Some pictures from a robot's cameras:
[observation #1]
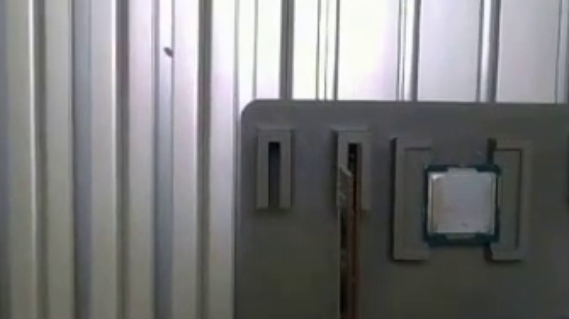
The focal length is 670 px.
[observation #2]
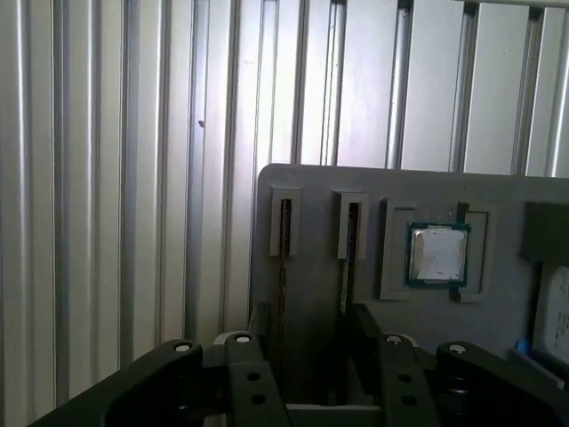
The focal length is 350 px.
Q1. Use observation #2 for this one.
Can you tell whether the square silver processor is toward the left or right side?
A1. right

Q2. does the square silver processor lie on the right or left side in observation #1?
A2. right

